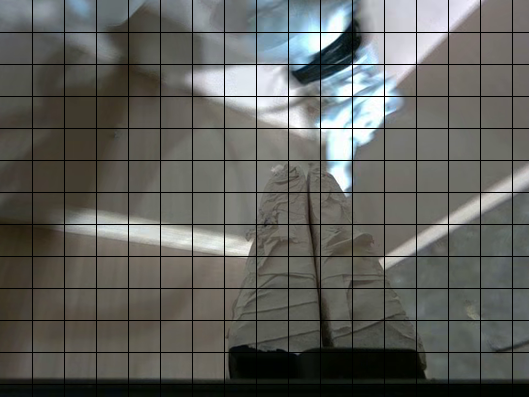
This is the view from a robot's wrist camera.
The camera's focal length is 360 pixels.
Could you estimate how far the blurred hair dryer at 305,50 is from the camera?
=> 18.1 centimeters
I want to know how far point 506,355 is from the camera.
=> 28.4 centimeters
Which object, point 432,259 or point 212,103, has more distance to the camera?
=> Point 432,259
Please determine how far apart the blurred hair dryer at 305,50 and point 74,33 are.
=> 13.7 centimeters
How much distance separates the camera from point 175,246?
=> 20.5 centimeters
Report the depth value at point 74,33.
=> 20.9 centimeters
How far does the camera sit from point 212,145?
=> 24.4 centimeters
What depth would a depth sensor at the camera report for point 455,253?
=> 34.0 centimeters
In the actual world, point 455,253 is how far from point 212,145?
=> 25.9 centimeters
